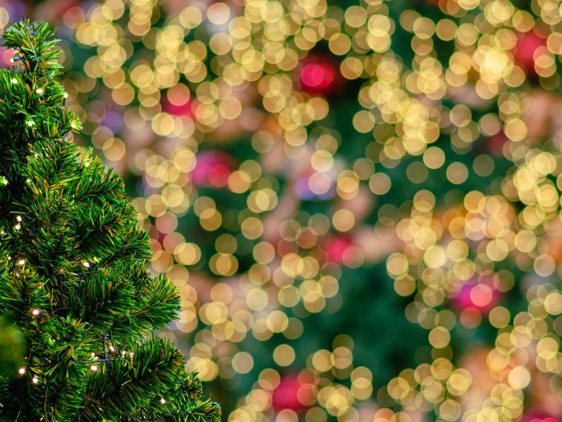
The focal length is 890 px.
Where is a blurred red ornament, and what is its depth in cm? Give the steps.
Location: (476, 297)
Endpoints: (453, 298), (499, 296)
Span in the image = √((499 − 453)² + (298 − 296)²) = 46 px
True span ≈ 15.0 cm
Depth = focal length × true span / span in the image = 890 × 15.0 / 46 = 290.2 cm
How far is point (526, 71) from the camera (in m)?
2.958
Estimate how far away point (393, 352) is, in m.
2.879
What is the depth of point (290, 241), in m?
2.910
